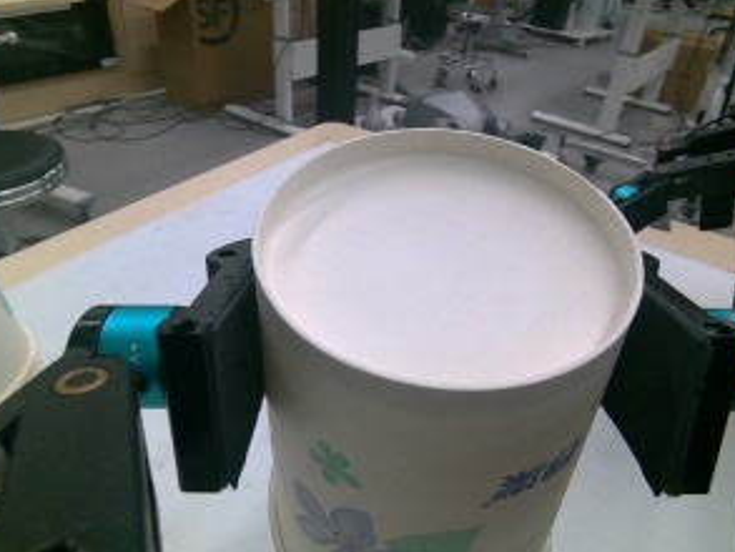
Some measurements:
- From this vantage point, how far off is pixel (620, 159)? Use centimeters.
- About 230.7 cm.
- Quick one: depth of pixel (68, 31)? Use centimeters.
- About 232.8 cm.
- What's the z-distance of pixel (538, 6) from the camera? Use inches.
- About 182.0 in.
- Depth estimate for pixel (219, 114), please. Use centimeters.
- About 252.1 cm.
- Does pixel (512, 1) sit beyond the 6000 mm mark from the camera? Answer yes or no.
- No.
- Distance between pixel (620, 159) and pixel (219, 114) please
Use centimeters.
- About 180.6 cm.
